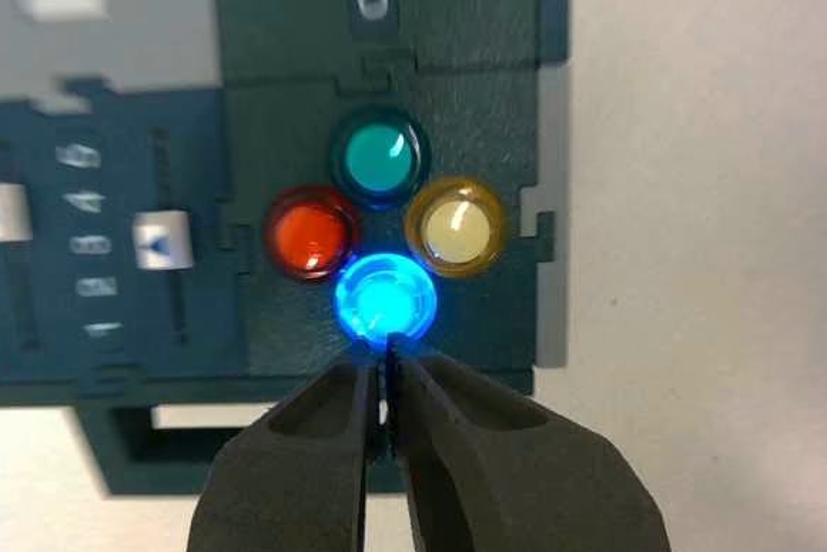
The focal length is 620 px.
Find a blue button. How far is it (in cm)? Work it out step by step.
Location: (384, 297)
Opposite edges: (337, 311), (432, 286)
Span in the image = √((432 - 337)² + (311 - 286)²) = 98 px
True span ≈ 3.2 cm
Depth = focal length × true span / span in the image = 620 × 3.2 / 98 = 20.2 cm
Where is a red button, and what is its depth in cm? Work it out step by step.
Location: (312, 218)
Opposite edges: (311, 186), (311, 280)
Span in the image = 280 - 186 = 94 px
True span ≈ 3.0 cm
Depth = focal length × true span / span in the image = 620 × 3.0 / 94 = 19.8 cm
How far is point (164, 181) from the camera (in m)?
0.203
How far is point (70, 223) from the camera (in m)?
0.208
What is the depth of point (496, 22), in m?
0.187
